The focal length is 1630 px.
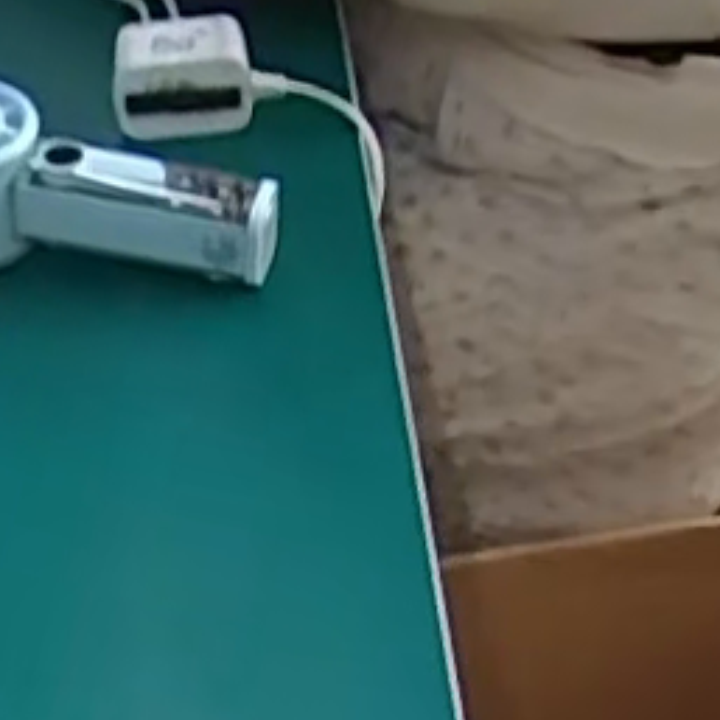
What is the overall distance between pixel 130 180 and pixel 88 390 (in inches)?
3.32

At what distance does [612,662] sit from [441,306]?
0.279 m

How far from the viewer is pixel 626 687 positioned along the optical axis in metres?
1.056

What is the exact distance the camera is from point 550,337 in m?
0.912

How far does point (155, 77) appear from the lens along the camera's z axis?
2.272 feet

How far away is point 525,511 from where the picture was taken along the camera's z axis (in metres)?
1.053

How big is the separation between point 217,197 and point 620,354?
368 millimetres

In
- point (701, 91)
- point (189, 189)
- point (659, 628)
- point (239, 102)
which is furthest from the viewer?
point (659, 628)

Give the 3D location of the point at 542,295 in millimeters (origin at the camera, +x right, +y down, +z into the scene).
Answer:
(99, -35, 896)

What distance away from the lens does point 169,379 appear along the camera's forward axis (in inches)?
24.07

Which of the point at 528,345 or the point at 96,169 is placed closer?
the point at 96,169

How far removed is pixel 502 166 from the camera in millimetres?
877

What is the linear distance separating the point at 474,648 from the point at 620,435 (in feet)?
0.530

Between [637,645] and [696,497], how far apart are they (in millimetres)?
99

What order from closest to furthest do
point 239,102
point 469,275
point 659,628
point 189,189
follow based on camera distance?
1. point 189,189
2. point 239,102
3. point 469,275
4. point 659,628

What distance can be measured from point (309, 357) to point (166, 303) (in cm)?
6.1

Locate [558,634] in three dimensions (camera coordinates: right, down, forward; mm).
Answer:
(121, 168, 1005)

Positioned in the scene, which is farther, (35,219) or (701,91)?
(701,91)

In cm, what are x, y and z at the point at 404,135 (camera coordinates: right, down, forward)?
(2.5, -12.6, 91.8)

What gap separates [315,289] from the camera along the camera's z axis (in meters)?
0.647

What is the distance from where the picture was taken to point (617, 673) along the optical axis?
1.041m

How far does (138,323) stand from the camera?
0.627 m

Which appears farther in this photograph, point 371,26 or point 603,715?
point 603,715
